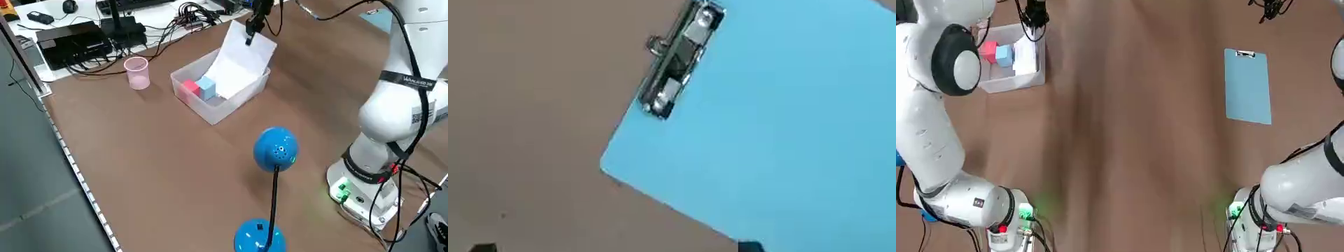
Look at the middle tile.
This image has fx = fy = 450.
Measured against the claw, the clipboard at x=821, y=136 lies right.
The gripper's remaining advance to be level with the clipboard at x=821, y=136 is 8 inches.
